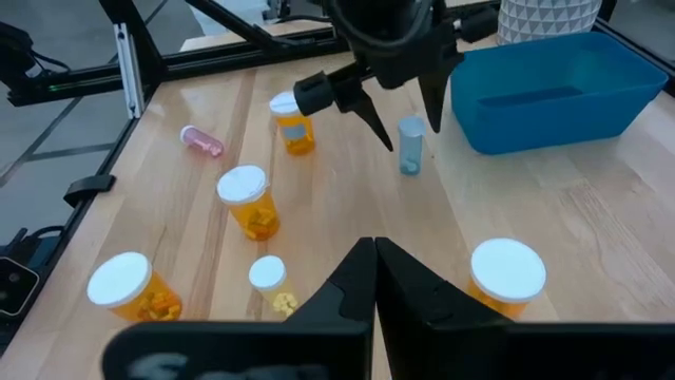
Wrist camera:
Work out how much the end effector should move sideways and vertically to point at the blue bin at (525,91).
23.4 cm to the right / 2.2 cm up.
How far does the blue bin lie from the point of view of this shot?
44.7 cm.
